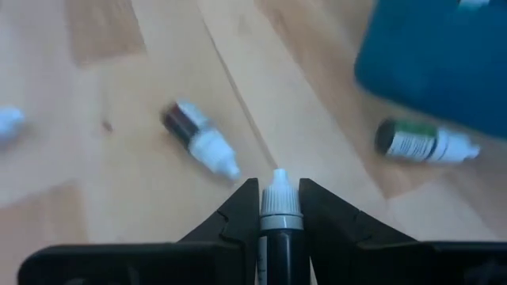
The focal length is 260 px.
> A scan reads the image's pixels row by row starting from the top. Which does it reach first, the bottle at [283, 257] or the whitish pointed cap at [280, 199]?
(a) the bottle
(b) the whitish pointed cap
(b)
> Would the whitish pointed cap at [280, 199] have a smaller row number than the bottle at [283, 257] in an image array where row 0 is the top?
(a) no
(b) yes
(b)
